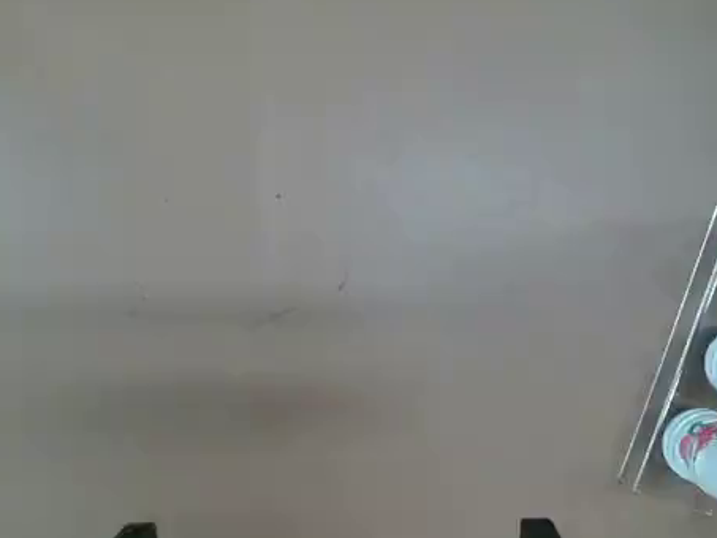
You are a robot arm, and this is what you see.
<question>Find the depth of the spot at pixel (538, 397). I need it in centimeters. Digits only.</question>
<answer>57.6</answer>
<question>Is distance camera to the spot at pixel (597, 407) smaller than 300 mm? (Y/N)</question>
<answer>N</answer>
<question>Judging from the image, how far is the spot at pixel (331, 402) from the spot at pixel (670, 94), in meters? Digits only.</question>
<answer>0.425</answer>
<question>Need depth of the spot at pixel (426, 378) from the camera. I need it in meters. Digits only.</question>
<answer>0.578</answer>
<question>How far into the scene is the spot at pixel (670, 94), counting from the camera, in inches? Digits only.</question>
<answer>22.1</answer>
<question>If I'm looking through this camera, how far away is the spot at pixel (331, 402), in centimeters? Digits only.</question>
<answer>58.1</answer>
